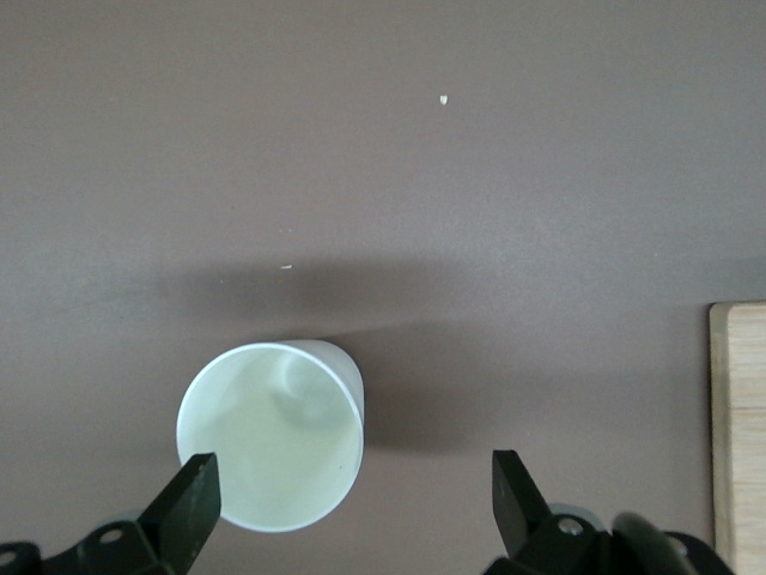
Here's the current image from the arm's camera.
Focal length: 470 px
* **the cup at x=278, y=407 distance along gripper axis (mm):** 91
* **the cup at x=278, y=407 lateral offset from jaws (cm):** left: 4.8
